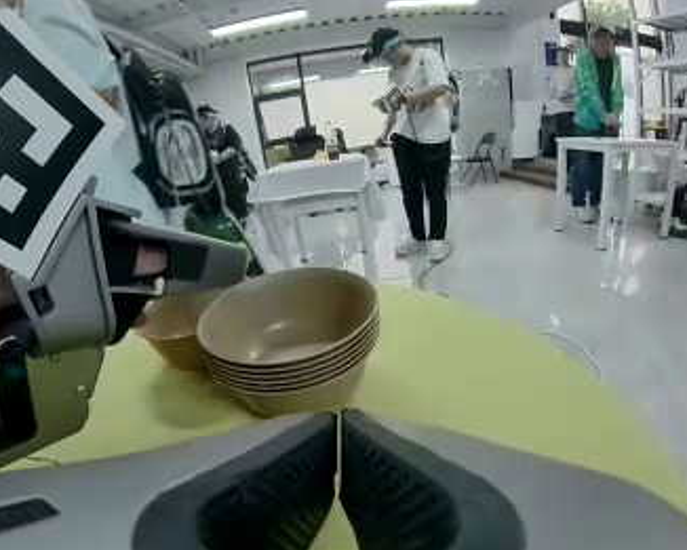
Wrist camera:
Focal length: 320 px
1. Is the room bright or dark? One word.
Bright
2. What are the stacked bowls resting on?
A yellow-green tabletop
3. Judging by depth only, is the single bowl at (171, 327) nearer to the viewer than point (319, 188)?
Yep.
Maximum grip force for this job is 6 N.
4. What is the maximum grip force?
6 N
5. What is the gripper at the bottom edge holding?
Nothing
